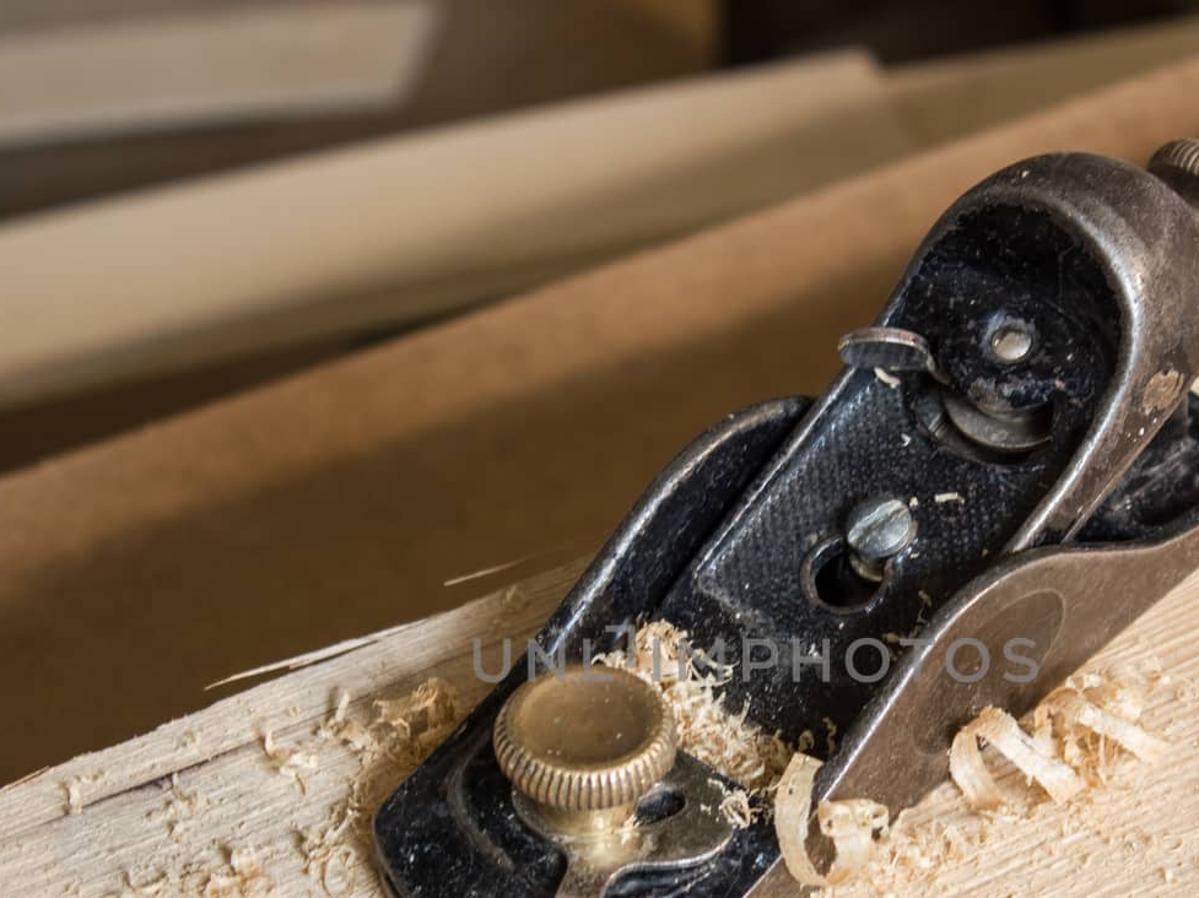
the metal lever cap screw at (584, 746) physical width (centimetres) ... 2.0
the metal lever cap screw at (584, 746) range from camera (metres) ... 0.323
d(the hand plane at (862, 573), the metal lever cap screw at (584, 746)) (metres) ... 0.056
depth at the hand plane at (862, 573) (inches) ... 14.3
